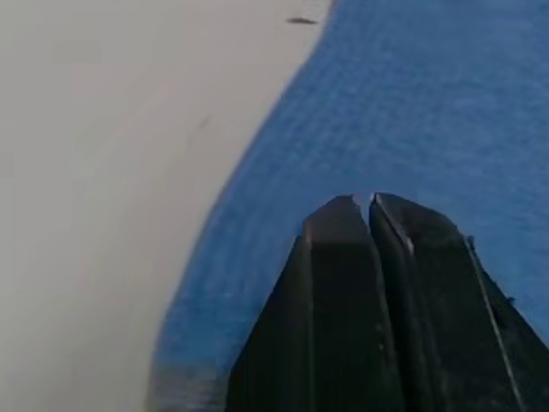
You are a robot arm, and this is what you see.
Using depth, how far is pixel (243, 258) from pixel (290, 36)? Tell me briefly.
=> About 7.2 cm, straight-line.
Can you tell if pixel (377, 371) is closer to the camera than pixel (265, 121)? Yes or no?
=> Yes
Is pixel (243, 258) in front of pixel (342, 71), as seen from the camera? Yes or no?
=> Yes
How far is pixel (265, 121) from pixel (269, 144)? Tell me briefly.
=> Roughly 0.8 cm in a straight line.
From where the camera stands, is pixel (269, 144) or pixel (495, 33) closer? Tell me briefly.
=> Pixel (269, 144), by the look of it.
